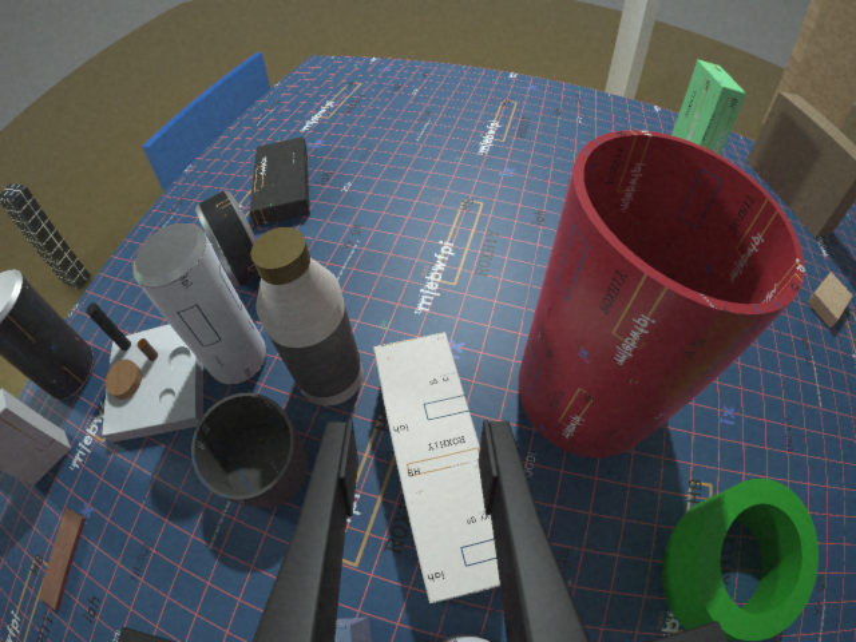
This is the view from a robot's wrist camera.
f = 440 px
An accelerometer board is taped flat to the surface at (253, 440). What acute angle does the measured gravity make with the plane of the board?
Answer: 90 deg
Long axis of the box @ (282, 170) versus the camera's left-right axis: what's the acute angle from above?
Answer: 77 deg
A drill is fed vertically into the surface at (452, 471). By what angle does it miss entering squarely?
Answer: 0 deg
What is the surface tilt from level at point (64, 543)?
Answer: 1 deg
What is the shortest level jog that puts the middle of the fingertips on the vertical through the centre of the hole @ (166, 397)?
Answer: 0.23 metres
